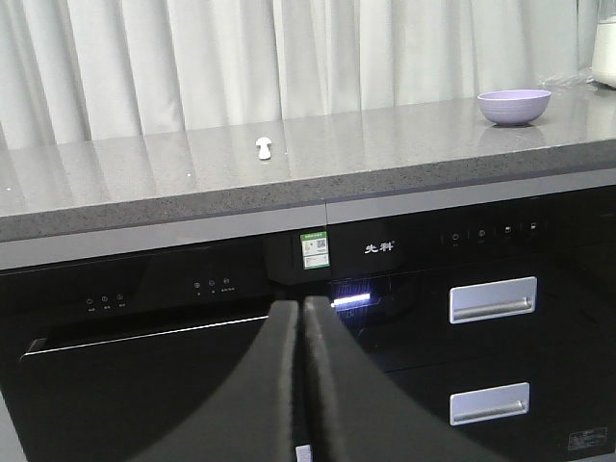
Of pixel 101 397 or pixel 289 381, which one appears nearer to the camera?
pixel 289 381

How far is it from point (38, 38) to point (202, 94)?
1.414 ft

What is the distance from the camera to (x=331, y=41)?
128.7 centimetres

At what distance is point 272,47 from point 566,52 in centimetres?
84.2

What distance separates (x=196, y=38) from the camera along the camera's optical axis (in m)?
1.266

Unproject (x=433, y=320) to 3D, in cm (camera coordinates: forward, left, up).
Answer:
(88.3, -25.1, -20.1)

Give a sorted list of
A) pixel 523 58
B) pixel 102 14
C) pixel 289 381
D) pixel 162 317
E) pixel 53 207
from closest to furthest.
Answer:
pixel 289 381 < pixel 53 207 < pixel 162 317 < pixel 102 14 < pixel 523 58

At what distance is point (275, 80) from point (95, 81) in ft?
1.563

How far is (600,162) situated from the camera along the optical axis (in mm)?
798

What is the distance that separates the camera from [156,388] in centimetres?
84.8

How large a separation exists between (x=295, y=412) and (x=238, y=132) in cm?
116.1

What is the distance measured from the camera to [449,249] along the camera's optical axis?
83.8 centimetres

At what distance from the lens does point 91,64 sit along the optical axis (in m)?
1.258

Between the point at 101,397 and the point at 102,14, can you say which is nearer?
the point at 101,397

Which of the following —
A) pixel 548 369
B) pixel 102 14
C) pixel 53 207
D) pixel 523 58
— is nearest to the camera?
pixel 53 207

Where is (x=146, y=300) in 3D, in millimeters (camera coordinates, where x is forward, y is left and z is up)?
(801, 250, -149)

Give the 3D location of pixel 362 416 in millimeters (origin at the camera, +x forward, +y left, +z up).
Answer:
(70, -9, -30)

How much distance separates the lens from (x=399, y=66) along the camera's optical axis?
1.354 m

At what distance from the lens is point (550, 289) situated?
2.913ft

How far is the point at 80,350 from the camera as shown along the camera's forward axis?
2.589ft

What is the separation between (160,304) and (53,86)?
2.628 ft

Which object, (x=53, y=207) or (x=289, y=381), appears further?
(x=53, y=207)

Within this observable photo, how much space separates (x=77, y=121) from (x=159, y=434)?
0.866 meters
